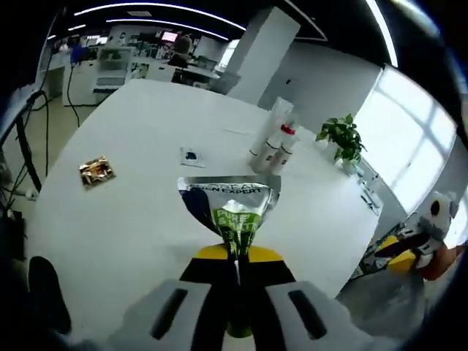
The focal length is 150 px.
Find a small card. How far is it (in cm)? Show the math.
Location: (191, 157)
Edges: (180, 157), (201, 157)
Apparent size = 201 − 180 = 21 px
Physical size ≈ 4.7 cm
Depth = focal length × physical size / apparent size = 150 × 4.7 / 21 = 33.6 cm
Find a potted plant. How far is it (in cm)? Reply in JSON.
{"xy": [338, 131], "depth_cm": 81.6}
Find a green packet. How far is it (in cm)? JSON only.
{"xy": [231, 205], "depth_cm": 12.7}
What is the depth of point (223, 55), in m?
4.102
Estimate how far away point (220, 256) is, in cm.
9.1
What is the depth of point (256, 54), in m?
2.085
